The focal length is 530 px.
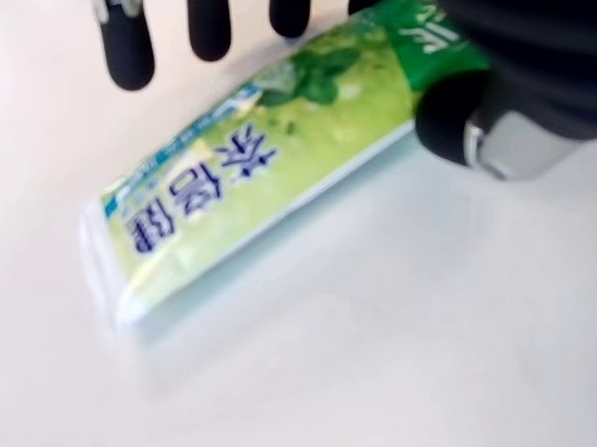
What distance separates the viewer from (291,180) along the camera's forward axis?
0.377 ft

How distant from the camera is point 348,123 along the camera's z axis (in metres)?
0.115

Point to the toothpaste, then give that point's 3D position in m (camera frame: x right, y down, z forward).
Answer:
(245, 194), at (-0.012, -0.006, 0.115)

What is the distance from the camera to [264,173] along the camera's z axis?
115 millimetres

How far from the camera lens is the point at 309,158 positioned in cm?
11.5

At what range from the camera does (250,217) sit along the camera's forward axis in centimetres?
11.5
